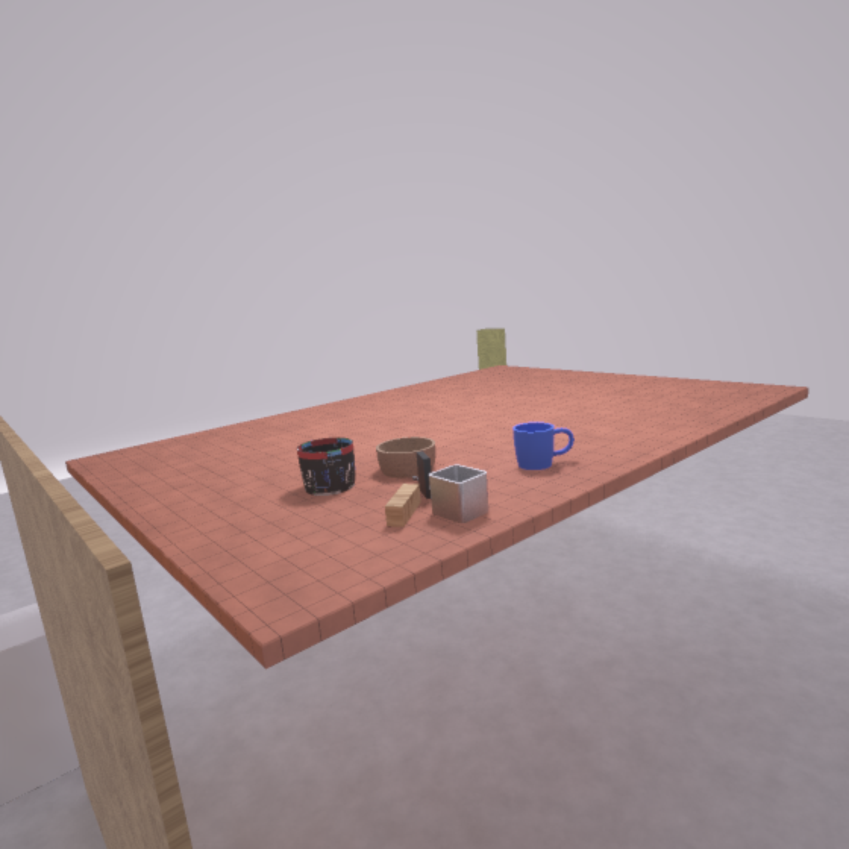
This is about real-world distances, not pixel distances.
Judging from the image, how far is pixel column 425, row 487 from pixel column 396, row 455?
Roughly 12.9 centimeters

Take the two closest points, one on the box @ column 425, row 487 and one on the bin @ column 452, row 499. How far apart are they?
Roughly 4.3 centimeters

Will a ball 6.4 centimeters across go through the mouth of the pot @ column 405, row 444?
Yes

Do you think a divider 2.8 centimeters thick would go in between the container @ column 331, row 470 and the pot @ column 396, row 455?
Yes

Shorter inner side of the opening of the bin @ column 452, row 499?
Roughly 5.9 centimeters

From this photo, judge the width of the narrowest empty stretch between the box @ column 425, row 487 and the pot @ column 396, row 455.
Roughly 7.1 centimeters

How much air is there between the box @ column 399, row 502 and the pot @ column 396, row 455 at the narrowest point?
Roughly 12.3 centimeters

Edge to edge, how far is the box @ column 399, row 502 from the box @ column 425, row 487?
Roughly 1.8 centimeters

